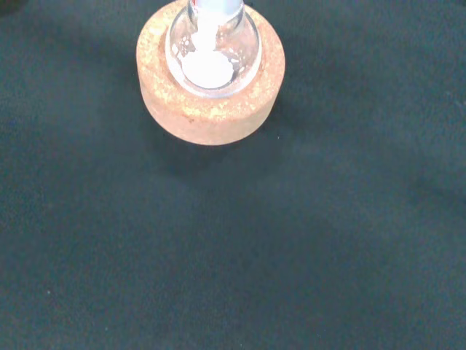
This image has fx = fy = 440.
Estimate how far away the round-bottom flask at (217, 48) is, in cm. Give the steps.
True span ≈ 4.9 cm
Edge pixels: (165, 48), (261, 48)
Apparent span = 261 − 165 = 96 px
Distance from the camera = focal length × true span ÷ apparent span = 440 × 4.9 ÷ 96 = 22.5 cm
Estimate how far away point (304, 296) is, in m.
0.227
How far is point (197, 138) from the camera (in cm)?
24.4
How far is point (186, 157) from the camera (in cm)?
24.5
